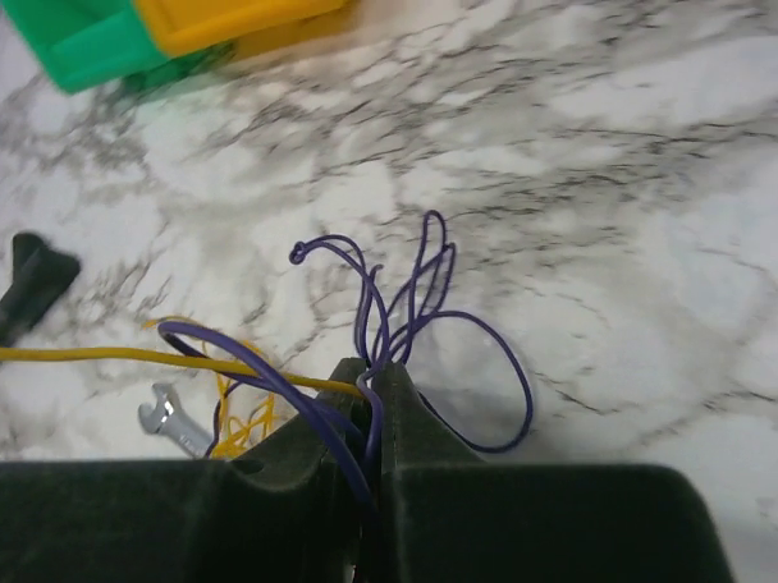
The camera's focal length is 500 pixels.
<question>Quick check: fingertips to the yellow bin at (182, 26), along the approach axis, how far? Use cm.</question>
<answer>19.0 centimetres.</answer>
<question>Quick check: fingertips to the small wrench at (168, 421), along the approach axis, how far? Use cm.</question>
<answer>3.6 centimetres.</answer>
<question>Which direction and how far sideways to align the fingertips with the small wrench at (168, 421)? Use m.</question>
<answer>Left: 0.105 metres.</answer>
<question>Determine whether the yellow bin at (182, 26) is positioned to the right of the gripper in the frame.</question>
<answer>Nope.</answer>
